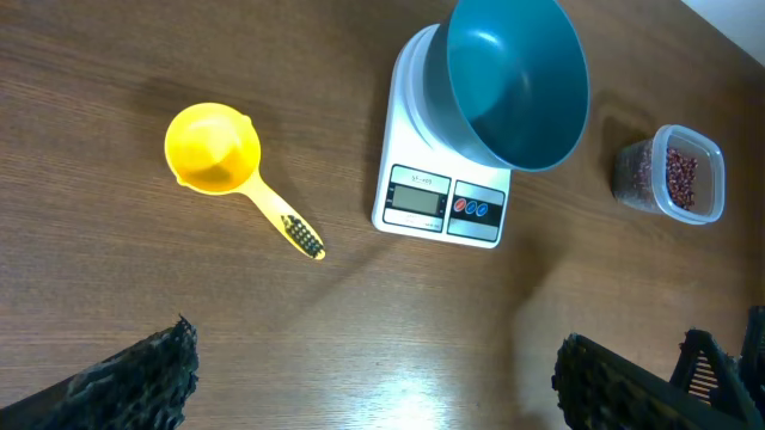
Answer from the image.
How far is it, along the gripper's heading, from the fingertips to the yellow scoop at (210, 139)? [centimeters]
Approx. 22.0 cm.
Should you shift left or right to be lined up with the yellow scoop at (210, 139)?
For the yellow scoop at (210, 139), it's left.
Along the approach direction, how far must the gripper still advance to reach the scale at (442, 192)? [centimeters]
28.4 cm or so.
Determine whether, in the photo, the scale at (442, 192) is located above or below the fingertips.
In the photo, the scale at (442, 192) is above the fingertips.
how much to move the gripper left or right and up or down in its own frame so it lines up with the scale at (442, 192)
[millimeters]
The gripper should go 59 mm to the right and 77 mm down.
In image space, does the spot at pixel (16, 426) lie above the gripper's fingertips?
No.
